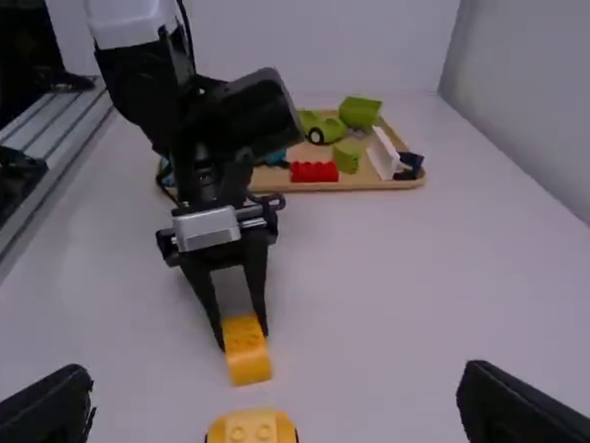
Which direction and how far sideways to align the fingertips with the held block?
2.4 cm to the left, more or less.
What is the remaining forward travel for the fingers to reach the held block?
Looks like 16.5 cm.
